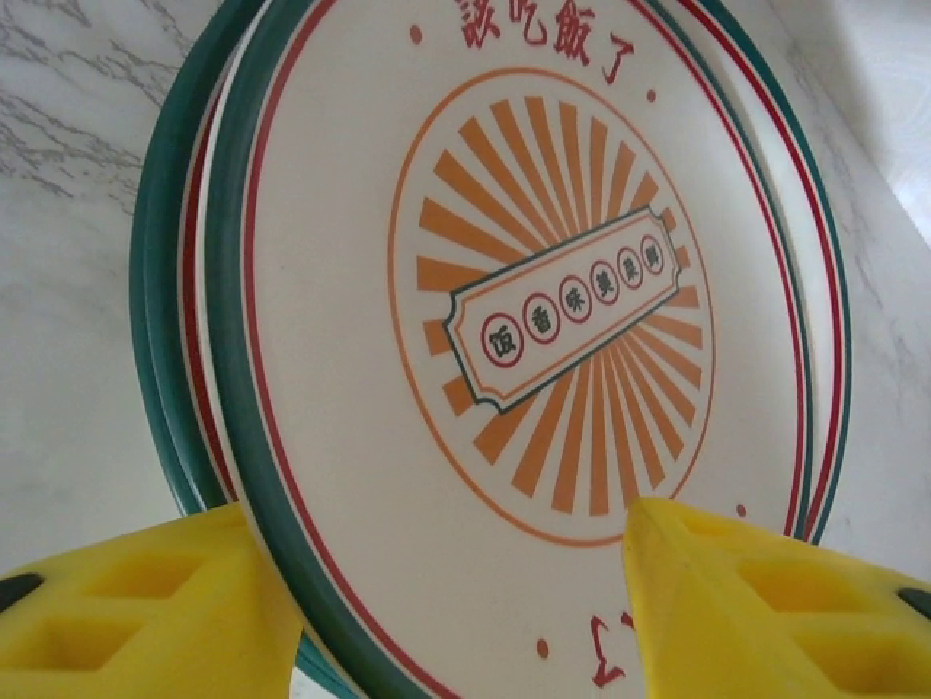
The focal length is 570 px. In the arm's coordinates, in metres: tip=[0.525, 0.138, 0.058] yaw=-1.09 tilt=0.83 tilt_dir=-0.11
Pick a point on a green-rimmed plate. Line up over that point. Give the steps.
Green-rimmed plate: at (172, 379)
Where the gripper would land: (426, 512)
Offset right in the image ≈ -0.046 m
Offset up in the image ≈ 0.022 m
Image right, in the arm's axes = (cos(yaw), sin(yaw)) = (cos(-1.09), sin(-1.09)) = (0.462, -0.887)
Image up, in the arm's axes = (-sin(yaw), cos(yaw)) = (0.887, 0.462)
Move = offset right × image right + offset up × image up = -0.046 × (0.462, -0.887) + 0.022 × (0.887, 0.462) = (-0.002, 0.051) m
Goal = tip + move = (0.525, 0.138) + (-0.002, 0.051) = (0.523, 0.189) m
Distance to move = √((-0.002)² + 0.051²) = 0.051 m
Lined up to begin with (within 0.02 m)? 0.051 ≥ 0.02, so no
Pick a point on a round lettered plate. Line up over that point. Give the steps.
Round lettered plate: at (521, 280)
Where the gripper would land: (426, 512)
Offset right in the image ≈ 0.025 m
Offset up in the image ≈ 0.050 m
Image right, in the arm's axes = (cos(yaw), sin(yaw)) = (cos(-1.09), sin(-1.09)) = (0.462, -0.887)
Image up, in the arm's axes = (-sin(yaw), cos(yaw)) = (0.887, 0.462)
Move = offset right × image right + offset up × image up = 0.025 × (0.462, -0.887) + 0.050 × (0.887, 0.462) = (0.056, 0.001) m
Goal = tip + move = (0.525, 0.138) + (0.056, 0.001) = (0.581, 0.139) m
Distance to move = √(0.056² + 0.001²) = 0.056 m
Lined up to begin with (within 0.02 m)? 0.056 ≥ 0.02, so no
